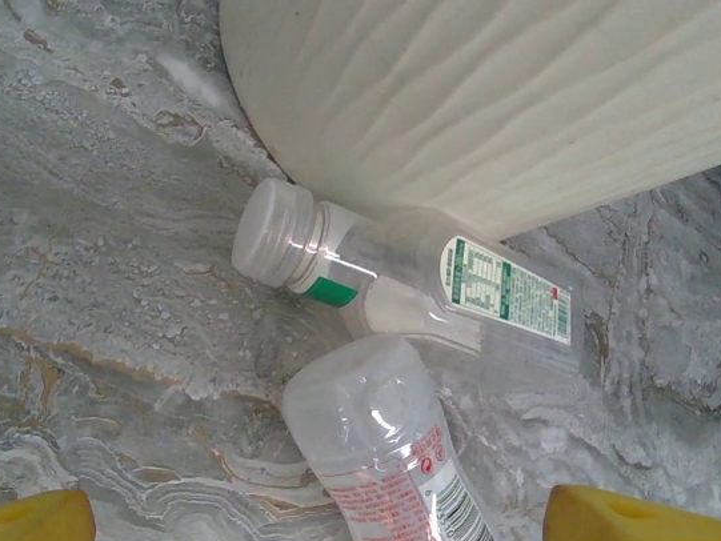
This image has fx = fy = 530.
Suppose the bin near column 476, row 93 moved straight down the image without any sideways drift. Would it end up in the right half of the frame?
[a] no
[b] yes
[b]
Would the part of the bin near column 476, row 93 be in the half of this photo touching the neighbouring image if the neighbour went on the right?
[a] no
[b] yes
[b]
